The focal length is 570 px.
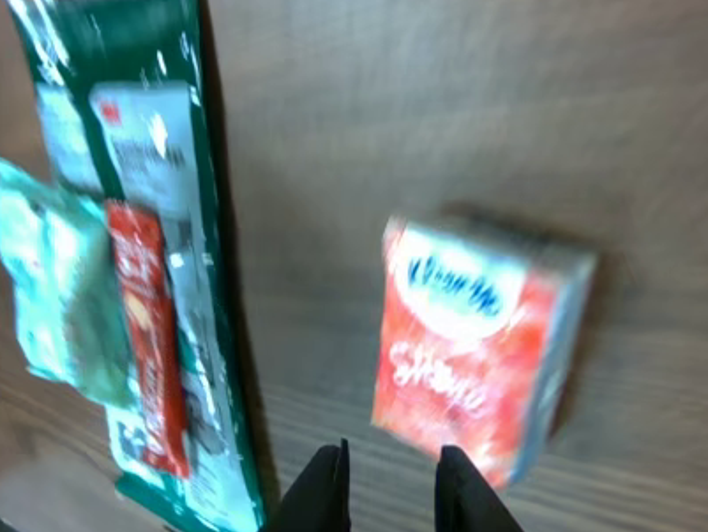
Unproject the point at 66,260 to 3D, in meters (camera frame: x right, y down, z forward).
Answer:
(-0.132, -0.003, 0.272)

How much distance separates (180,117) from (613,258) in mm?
168

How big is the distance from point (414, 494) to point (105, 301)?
17.7 cm

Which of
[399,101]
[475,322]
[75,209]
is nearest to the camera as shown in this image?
[475,322]

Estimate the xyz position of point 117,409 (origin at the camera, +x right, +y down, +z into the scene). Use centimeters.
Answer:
(-13.8, 8.4, 34.6)

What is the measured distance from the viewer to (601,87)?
0.137m

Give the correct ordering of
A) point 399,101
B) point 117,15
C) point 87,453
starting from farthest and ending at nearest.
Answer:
1. point 87,453
2. point 117,15
3. point 399,101

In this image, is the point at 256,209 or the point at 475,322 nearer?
the point at 475,322

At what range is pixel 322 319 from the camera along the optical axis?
0.231 meters

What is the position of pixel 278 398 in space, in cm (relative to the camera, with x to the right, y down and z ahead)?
(-3.4, 6.1, 26.9)

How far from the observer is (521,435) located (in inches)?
6.14

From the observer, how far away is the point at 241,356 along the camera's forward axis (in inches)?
10.81

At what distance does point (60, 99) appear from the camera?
28.1 cm

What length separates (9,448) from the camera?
59.8 centimetres

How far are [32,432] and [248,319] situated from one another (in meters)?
0.379

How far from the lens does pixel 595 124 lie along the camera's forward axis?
14.1 cm

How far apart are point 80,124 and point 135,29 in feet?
0.200

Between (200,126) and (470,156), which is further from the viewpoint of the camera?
(200,126)

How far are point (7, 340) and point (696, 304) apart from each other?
0.508 metres

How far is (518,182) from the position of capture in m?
0.159

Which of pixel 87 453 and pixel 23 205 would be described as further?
pixel 87 453

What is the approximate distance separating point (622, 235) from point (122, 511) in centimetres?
44.1

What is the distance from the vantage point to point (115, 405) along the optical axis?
1.048 ft
